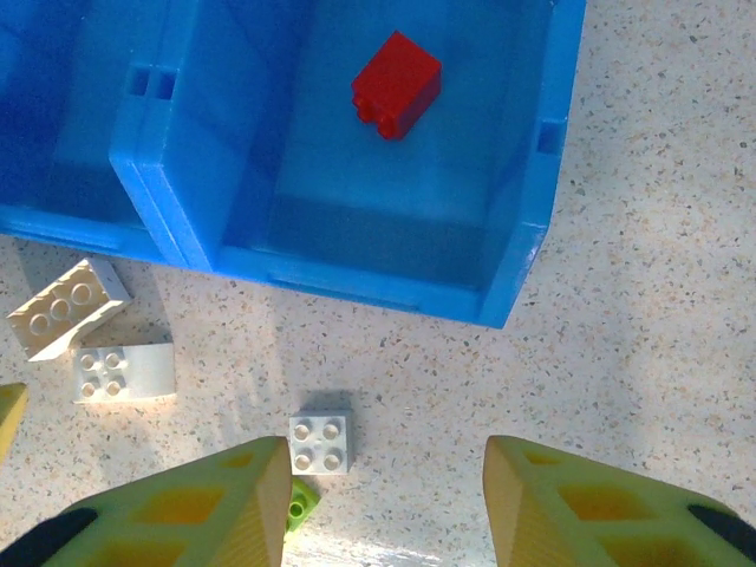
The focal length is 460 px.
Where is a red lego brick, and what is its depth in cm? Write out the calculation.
Pixel: (397, 85)
Edge pixels: (367, 122), (424, 52)
Size in pixels = √((424 − 367)² + (122 − 52)²) = 90 px
True size ≈ 4.7 cm
Distance = focal length × true size / size in pixels = 460 × 4.7 / 90 = 24.0 cm
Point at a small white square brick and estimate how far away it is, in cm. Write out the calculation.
Pixel: (321, 448)
Edge pixels: (320, 411), (323, 474)
Size in pixels = √((323 − 320)² + (474 − 411)²) = 63 px
True size ≈ 3.3 cm
Distance = focal length × true size / size in pixels = 460 × 3.3 / 63 = 24.1 cm
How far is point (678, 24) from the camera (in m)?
0.260
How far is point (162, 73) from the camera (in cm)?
17.3
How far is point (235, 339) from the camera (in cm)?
28.0
